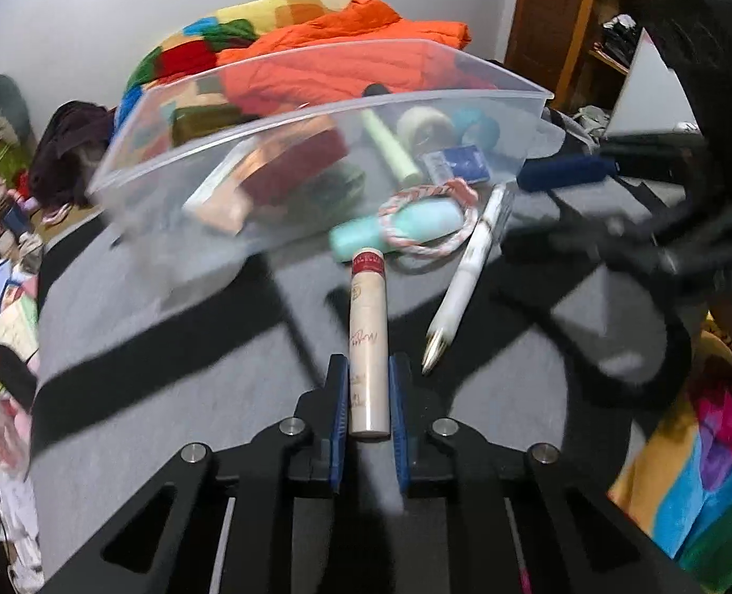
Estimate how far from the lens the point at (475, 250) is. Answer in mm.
Close to 153 millimetres.
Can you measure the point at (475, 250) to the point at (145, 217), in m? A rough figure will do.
Around 0.16 metres, point to point.
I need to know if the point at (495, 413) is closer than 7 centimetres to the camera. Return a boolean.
False
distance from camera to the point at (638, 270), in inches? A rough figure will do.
Estimated at 3 inches.
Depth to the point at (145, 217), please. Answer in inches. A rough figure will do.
Maybe 5 inches.
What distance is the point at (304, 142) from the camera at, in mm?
Estimated at 127 millimetres.
